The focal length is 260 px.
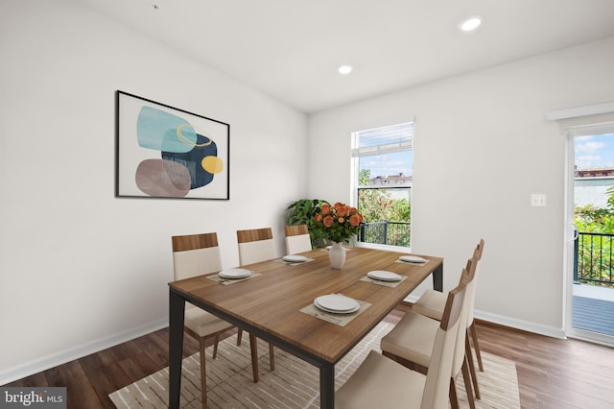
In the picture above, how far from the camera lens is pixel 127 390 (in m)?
1.66

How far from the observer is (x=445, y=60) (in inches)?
106

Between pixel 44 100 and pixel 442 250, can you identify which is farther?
pixel 442 250

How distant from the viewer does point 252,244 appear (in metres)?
2.28

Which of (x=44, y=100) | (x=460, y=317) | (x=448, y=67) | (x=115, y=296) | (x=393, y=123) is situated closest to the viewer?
(x=460, y=317)

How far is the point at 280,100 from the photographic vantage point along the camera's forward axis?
3814 millimetres

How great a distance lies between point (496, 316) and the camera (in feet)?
9.00

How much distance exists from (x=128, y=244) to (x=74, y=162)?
767 millimetres

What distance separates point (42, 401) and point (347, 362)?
1.97 metres

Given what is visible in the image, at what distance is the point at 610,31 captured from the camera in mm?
2229

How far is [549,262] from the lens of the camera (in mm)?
2521

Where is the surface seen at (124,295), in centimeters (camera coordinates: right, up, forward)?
(-161, -80, 227)

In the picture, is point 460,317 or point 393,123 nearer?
point 460,317

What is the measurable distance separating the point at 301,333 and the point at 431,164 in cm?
290

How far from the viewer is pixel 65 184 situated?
76.9 inches

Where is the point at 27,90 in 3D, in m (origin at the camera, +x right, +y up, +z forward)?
(-1.95, 0.79, 1.80)

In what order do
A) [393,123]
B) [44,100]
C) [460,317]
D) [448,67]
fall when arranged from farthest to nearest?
[393,123]
[448,67]
[44,100]
[460,317]

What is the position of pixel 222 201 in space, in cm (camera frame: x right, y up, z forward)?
(-100, 4, 303)

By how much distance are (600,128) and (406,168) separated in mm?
1762

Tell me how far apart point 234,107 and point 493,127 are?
116 inches

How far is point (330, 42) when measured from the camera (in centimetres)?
243

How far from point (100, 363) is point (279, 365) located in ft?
4.46

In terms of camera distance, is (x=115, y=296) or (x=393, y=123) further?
(x=393, y=123)
